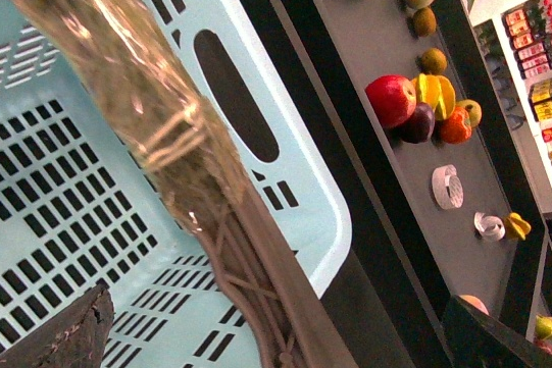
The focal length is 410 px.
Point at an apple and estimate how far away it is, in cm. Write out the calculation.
Pixel: (391, 93)
Edges: (383, 75), (404, 122)
Apparent span = √((404 − 383)² + (122 − 75)²) = 51 px
Real span ≈ 9.6 cm
Depth = focal length × real span / apparent span = 410 × 9.6 / 51 = 77.2 cm
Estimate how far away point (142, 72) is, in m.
0.070
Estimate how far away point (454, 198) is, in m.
0.962
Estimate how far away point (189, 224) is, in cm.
8.0
